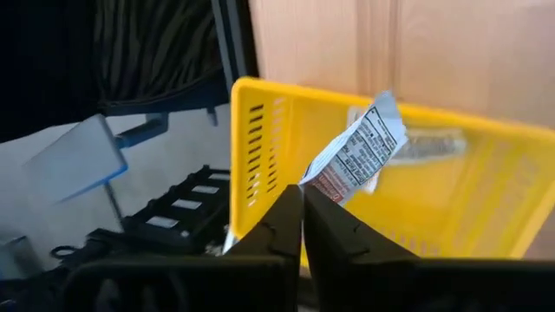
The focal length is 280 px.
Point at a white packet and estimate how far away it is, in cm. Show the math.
Position in the image: (357, 152)
Edges: (341, 134), (377, 170)
Apparent span = √((377 - 341)² + (170 - 134)²) = 51 px
Real span ≈ 2.0 cm
Depth = focal length × real span / apparent span = 280 × 2.0 / 51 = 11.0 cm
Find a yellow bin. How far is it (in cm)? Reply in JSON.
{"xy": [461, 206], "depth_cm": 18.1}
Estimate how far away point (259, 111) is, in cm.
17.5
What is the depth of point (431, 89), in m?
0.167
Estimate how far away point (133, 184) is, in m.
1.534
